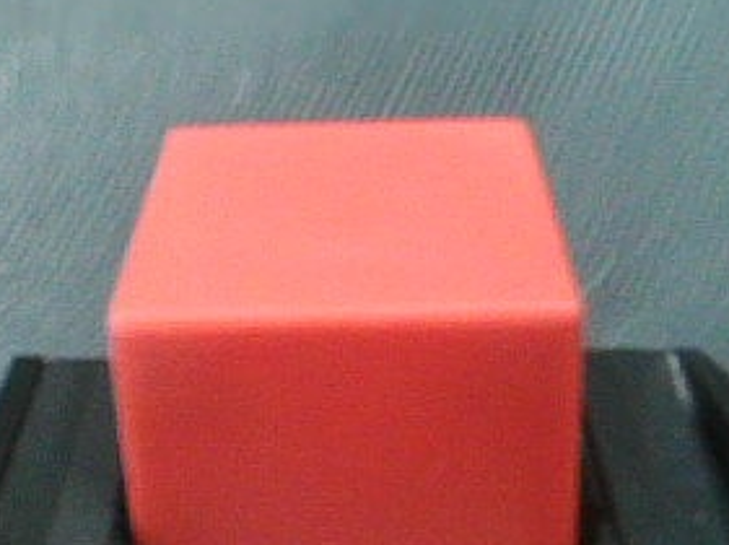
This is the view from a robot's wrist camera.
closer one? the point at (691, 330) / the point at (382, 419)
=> the point at (382, 419)
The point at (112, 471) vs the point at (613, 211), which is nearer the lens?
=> the point at (112, 471)
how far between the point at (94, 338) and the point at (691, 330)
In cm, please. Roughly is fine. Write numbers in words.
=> eleven centimetres
